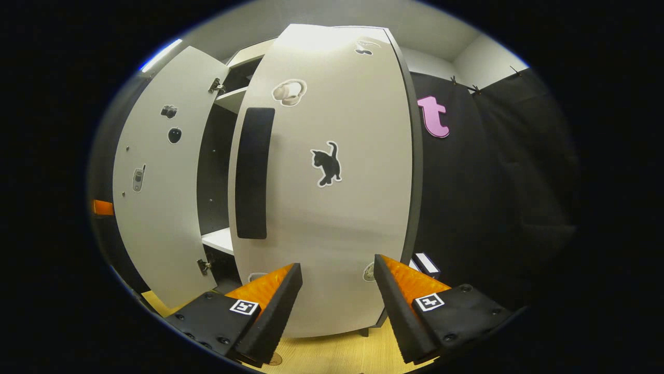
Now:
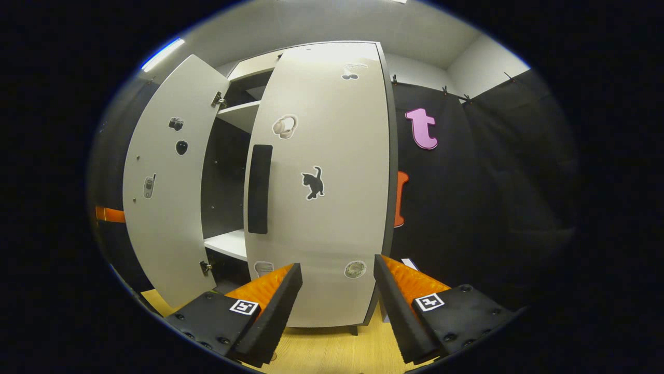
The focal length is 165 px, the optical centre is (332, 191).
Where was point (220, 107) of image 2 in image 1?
[218, 93]
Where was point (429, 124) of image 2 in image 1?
[440, 113]
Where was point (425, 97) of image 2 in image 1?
[434, 86]
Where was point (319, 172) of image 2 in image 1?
[334, 150]
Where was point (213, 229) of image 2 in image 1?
[212, 224]
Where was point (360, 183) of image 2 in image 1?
[381, 165]
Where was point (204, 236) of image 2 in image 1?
[202, 231]
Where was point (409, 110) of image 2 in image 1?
[419, 97]
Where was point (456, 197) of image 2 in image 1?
[470, 188]
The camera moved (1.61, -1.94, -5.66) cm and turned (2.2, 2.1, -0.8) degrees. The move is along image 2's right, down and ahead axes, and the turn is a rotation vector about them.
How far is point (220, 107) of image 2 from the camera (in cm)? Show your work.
Match in image 1: (218, 93)
Lens distortion: too large to triangulate
Depth by eye ≈ 38.0 cm
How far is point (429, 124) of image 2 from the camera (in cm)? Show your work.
Match in image 1: (440, 113)
Lens distortion: too large to triangulate
Depth by eye ≈ 78.2 cm
